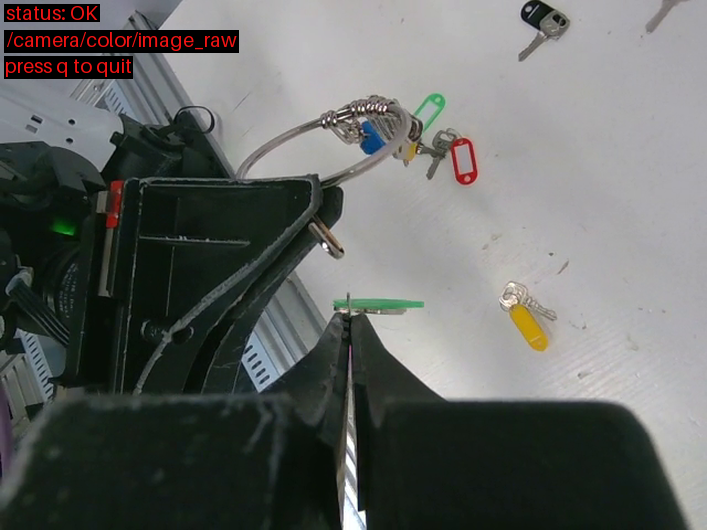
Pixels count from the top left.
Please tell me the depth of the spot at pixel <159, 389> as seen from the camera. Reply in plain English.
The depth of the spot at pixel <159, 389> is 17.6 centimeters.

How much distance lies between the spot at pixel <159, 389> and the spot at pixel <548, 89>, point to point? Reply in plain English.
The spot at pixel <159, 389> and the spot at pixel <548, 89> sit about 42.0 centimeters from each other.

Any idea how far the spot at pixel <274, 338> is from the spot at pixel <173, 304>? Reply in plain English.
The distance separating the spot at pixel <274, 338> and the spot at pixel <173, 304> is roughly 35.0 centimeters.

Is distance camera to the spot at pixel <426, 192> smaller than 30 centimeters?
No

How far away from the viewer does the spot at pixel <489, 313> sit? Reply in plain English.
The z-distance from the camera to the spot at pixel <489, 313> is 42.1 centimeters.

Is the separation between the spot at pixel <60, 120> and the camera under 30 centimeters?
No

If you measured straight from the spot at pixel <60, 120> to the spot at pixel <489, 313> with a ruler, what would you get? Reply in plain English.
The spot at pixel <489, 313> lies at a distance from the spot at pixel <60, 120> of about 44.5 centimeters.

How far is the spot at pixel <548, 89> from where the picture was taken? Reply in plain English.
The scene depth at the spot at pixel <548, 89> is 41.2 centimeters.

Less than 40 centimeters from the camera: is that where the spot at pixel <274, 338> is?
No

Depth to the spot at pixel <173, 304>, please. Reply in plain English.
The estimated depth of the spot at pixel <173, 304> from the camera is 17.9 centimeters.

